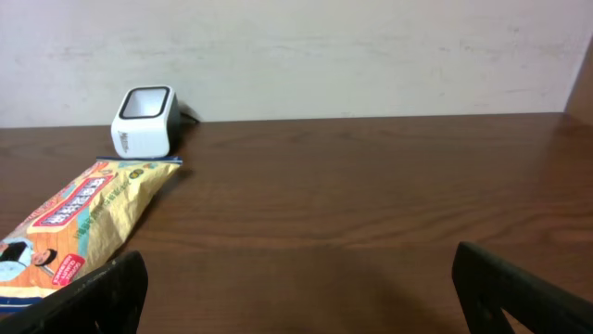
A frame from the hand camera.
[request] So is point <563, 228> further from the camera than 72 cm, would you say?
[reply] nope
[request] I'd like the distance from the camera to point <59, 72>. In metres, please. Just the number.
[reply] 0.57
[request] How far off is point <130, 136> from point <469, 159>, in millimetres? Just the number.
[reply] 530
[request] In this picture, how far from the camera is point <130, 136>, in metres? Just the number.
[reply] 0.47
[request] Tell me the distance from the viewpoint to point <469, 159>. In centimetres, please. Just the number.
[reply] 46
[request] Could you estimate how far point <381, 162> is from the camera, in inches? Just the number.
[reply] 18
